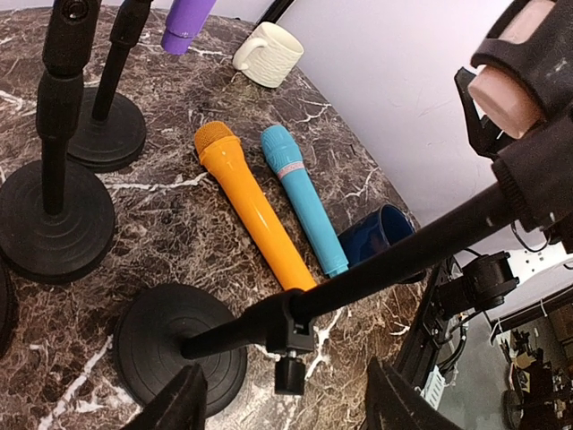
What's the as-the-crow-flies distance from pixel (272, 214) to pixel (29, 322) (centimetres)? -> around 24.3 centimetres
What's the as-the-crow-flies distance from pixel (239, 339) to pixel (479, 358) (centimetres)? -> around 63.8 centimetres
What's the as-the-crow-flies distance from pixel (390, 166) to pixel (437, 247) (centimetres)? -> around 66.7 centimetres
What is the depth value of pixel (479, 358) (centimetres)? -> around 51.8 centimetres
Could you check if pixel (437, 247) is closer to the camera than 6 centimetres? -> no
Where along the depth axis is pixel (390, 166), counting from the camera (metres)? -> around 0.694 metres
